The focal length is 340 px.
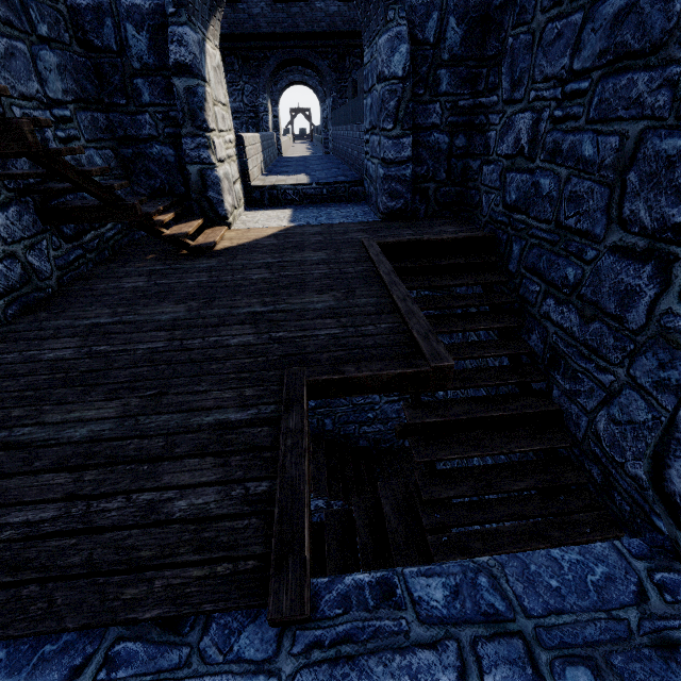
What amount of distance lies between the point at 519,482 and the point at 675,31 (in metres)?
4.11

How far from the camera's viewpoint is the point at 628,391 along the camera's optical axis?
3.31 metres

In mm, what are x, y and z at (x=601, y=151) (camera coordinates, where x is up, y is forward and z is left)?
(1885, 3398, -2607)

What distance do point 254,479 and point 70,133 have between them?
5.41 m

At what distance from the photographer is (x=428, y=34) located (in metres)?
5.17

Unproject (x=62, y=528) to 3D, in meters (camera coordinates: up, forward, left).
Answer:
(-0.86, 1.56, 1.27)

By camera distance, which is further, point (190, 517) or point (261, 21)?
point (261, 21)

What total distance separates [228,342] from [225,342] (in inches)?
1.1

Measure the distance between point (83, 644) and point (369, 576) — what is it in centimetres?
106

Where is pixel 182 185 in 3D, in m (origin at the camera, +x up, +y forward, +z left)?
(2.69, 5.91, 2.74)

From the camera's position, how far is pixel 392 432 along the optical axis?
9.64m

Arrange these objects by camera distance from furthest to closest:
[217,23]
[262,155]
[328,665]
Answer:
[262,155] > [217,23] > [328,665]

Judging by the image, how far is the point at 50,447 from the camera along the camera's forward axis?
1968 millimetres

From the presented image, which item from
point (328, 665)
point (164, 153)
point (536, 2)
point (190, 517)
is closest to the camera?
point (328, 665)

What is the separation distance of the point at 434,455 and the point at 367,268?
7.69 ft

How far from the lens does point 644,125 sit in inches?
116

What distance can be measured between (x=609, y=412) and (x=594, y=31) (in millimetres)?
3828

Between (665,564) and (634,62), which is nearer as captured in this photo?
(665,564)

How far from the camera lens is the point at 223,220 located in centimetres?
608

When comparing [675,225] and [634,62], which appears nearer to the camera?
[675,225]

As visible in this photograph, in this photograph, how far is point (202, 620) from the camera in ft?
4.15

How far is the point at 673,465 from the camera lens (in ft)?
4.38

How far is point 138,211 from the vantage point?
3926 millimetres
